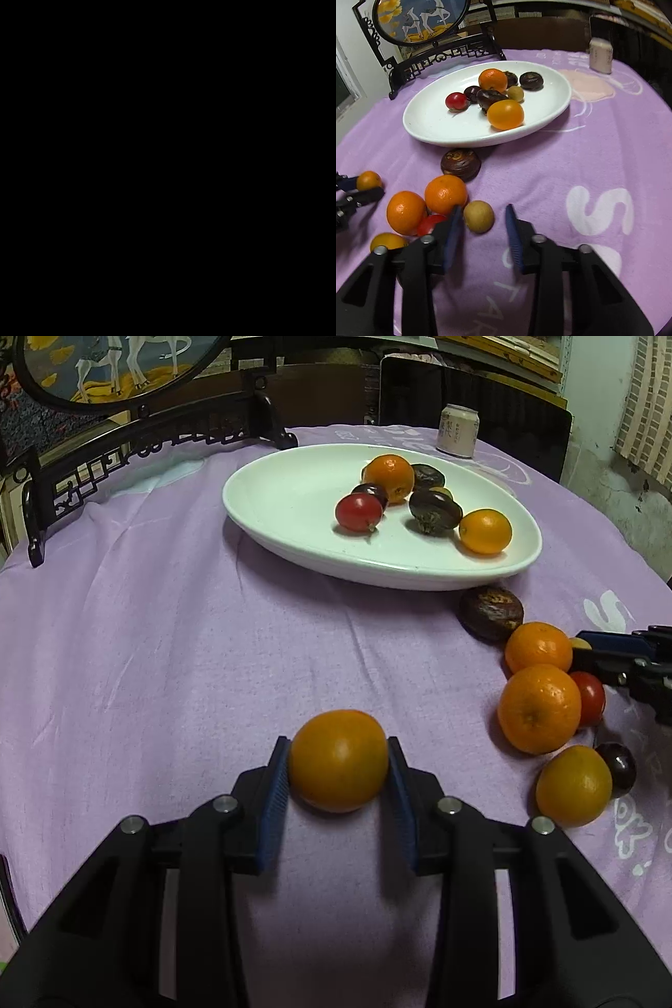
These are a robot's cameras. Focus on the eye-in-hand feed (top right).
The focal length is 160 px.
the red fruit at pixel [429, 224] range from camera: 10.9 centimetres.
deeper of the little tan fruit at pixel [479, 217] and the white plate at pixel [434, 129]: The white plate.
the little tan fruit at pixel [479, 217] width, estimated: 2.4 centimetres.
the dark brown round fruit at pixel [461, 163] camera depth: 14.8 centimetres.
